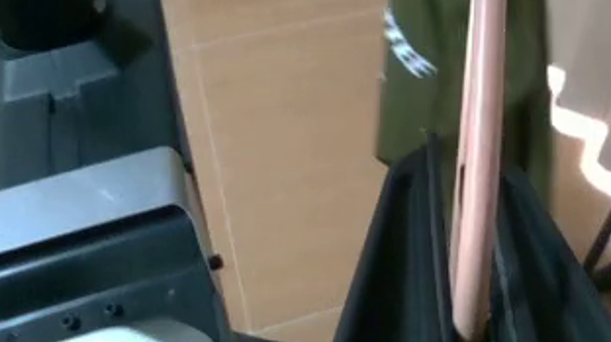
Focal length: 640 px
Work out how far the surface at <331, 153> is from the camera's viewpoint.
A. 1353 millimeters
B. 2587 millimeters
A. 1353 millimeters

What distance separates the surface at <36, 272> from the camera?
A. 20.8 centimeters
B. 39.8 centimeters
B. 39.8 centimeters

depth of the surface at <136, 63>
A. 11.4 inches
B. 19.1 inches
B. 19.1 inches

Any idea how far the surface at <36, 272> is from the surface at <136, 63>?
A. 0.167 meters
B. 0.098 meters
A. 0.167 meters

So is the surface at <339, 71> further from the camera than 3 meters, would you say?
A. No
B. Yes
A. No

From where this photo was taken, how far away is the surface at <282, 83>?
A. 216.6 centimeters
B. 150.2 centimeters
B. 150.2 centimeters

